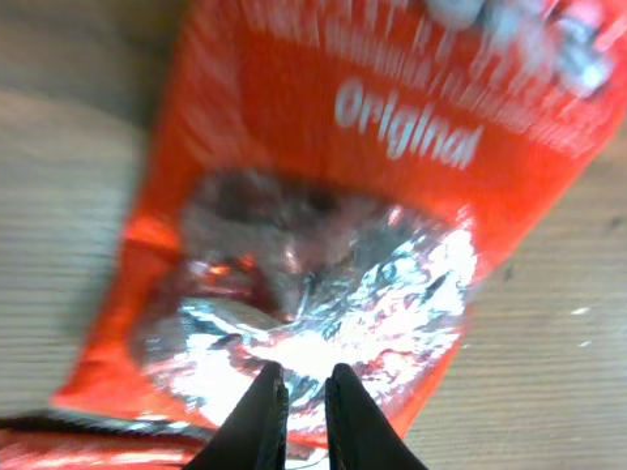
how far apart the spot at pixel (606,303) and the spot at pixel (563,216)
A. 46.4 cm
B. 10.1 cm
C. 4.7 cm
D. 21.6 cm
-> C. 4.7 cm
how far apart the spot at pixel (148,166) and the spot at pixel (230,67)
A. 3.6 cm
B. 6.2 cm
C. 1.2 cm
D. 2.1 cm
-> A. 3.6 cm
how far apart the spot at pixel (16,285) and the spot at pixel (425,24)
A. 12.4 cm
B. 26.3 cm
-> A. 12.4 cm
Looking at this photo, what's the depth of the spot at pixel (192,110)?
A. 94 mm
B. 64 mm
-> A. 94 mm
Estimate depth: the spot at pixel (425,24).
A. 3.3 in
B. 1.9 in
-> A. 3.3 in
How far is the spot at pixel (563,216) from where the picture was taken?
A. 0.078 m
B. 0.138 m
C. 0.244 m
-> B. 0.138 m
